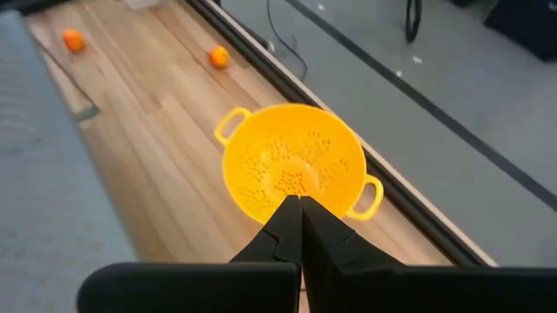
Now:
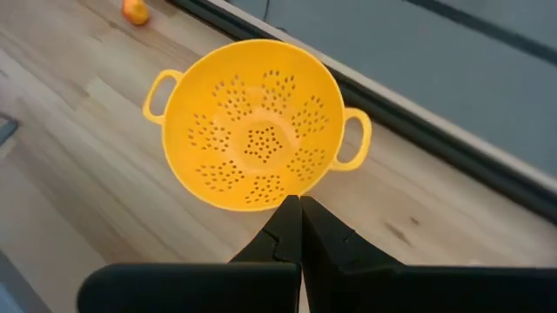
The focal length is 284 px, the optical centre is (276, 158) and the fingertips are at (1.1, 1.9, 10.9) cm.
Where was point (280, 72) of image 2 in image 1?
[320, 135]
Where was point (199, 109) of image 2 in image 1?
[252, 143]
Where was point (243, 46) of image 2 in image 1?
[301, 108]
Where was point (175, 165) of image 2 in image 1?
[228, 180]
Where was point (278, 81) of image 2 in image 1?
[316, 141]
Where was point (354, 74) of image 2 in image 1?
[376, 154]
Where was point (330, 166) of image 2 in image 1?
[346, 213]
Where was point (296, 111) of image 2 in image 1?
[324, 167]
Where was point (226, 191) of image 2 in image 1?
[255, 212]
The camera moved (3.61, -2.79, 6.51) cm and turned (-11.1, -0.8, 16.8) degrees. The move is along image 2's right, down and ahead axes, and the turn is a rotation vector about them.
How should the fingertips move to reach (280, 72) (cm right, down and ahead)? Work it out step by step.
In image 1: (320, 135)
Lens distortion: small
Corrected for the turn = (320, 135) rotated by (11.1, 0.8, -16.8) degrees = (309, 66)
Disparity in x = 309 - 280 = 29 px
Pixels from centre = 309 - 276 = 33 px
Depth = (focal length · move right - pixels from centre · move ahead) / disparity = (284 · 3.61 - 33 · 6.51) / 29 = (1025.24 - 214.83) / 29 = 810.41 / 29 = 27.9 cm
Right of the camera = (x - centre x) · depth / focal length = (280 - 276) · 27.9 / 284 = 0.4 cm
Down from the camera = (y - centre y) · depth / focal length = (72 - 158) · 27.9 / 284 = -8.4 cm
Offset = (right, down, depth) - fingertips = (0.4, -8.4, 27.9) - (1.1, 1.9, 10.9) = (-0.7, -10.3, 17.0) cm
Would closing now pinch that exact spot? no
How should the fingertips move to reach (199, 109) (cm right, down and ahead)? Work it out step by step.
In image 1: (252, 143)
Lens distortion: small
Corrected for the turn = (252, 143) rotated by (11.1, 0.8, -16.8) degrees = (244, 95)
Disparity in x = 244 - 199 = 45 px
Pixels from centre = 244 - 276 = -32 px
Depth = (focal length · move right - pixels from centre · move ahead) / disparity = (284 · 3.61 - (-32) · 6.51) / 45 = (1025.24 - (-208.32)) / 45 = 1233.56 / 45 = 27.4 cm
Right of the camera = (x - centre x) · depth / focal length = (199 - 276) · 27.4 / 284 = -7.4 cm
Down from the camera = (y - centre y) · depth / focal length = (109 - 158) · 27.4 / 284 = -4.7 cm
Offset = (right, down, depth) - fingertips = (-7.4, -4.7, 27.4) - (1.1, 1.9, 10.9) = (-8.5, -6.6, 16.5) cm
Would closing now pinch that exact spot? no
